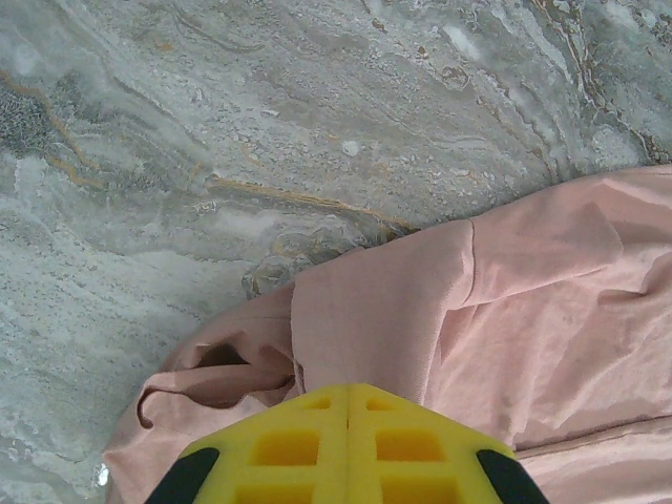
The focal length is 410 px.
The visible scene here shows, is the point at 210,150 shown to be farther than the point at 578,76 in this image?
No

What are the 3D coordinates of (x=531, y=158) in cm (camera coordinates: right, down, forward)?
(14.4, -7.1, 30.9)

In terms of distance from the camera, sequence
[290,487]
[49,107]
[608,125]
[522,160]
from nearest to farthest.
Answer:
[290,487], [49,107], [522,160], [608,125]

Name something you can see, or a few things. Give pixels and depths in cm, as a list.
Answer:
- t-shirt (546, 315): 31.1 cm

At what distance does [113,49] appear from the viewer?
0.218m

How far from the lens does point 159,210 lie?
22.9 cm

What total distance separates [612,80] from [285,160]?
0.920 ft

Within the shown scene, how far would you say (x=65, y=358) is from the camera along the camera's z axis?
21.7cm

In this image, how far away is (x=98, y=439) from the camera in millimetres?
224

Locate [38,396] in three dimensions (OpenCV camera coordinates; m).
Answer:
(-0.159, 0.075, 0.214)

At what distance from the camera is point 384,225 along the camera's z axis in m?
0.273

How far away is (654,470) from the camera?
36.5 cm

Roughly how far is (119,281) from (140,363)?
1.86 inches

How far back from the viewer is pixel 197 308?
0.237 m

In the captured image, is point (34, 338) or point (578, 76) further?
point (578, 76)

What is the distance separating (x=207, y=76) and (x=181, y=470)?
8.87 inches

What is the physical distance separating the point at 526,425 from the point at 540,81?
26.1 centimetres

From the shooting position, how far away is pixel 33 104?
0.207 m
